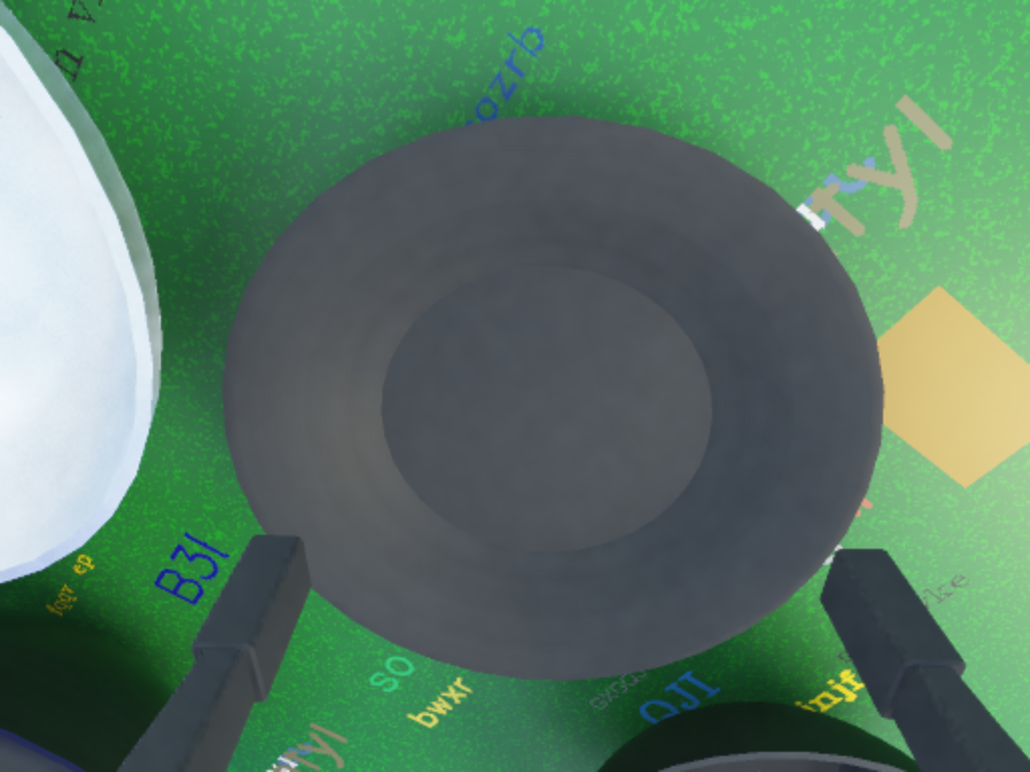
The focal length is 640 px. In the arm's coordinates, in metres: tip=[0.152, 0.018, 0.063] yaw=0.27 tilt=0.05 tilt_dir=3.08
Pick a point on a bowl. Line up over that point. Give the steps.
Bowl: pixel (71, 696)
Spot straight below the gripper: (564, 418)
Offset right in the image ≈ -0.128 m
Offset up in the image ≈ -0.069 m
Image right, in the arm's axes = (cos(yaw), sin(yaw)) = (cos(0.27), sin(0.27)) = (0.964, 0.267)
Image up, in the arm's axes = (-sin(yaw), cos(yaw)) = (-0.267, 0.964)
Move = offset right × image right + offset up × image up = -0.128 × (0.964, 0.267) + (-0.069) × (-0.267, 0.964) = (-0.105, -0.101) m
New position = tip + move = (0.152, 0.018) + (-0.105, -0.101) = (0.047, -0.083) m
Length of the move = √((-0.105)² + (-0.101)²) = 0.146 m
Lined up before moving (within 0.02 m)? 0.146 ≥ 0.02, so no
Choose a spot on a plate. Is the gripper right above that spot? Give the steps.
Plate: pixel (554, 397)
Spot straight below the gripper: (564, 418)
Offset right in the image ≈ -0.003 m
Offset up in the image ≈ 0.006 m
Image right, in the arm's axes = (cos(yaw), sin(yaw)) = (cos(0.27), sin(0.27)) = (0.964, 0.267)
Image up, in the arm's axes = (-sin(yaw), cos(yaw)) = (-0.267, 0.964)
Move = offset right × image right + offset up × image up = -0.003 × (0.964, 0.267) + 0.006 × (-0.267, 0.964) = (-0.004, 0.005) m
New position = tip + move = (0.152, 0.018) + (-0.004, 0.005) = (0.148, 0.023) m
Length of the move = √((-0.004)² + 0.005²) = 0.006 m
Lined up (within 0.02 m)? 0.006 < 0.02, so yes
